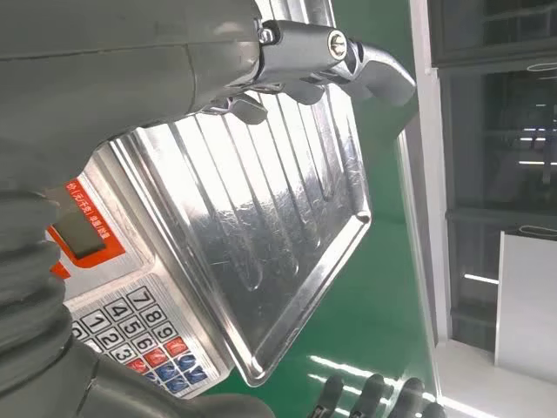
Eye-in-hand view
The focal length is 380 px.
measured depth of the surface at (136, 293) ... 0.213 metres.
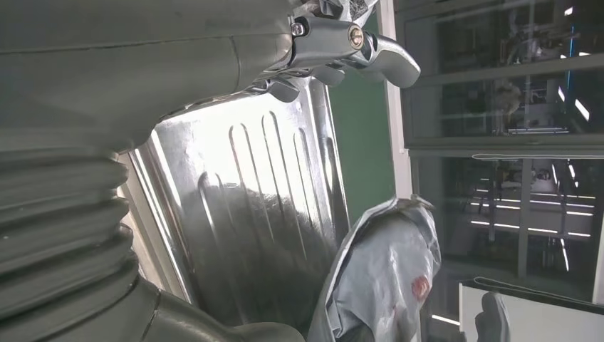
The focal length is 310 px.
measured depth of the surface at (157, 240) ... 0.192 metres.
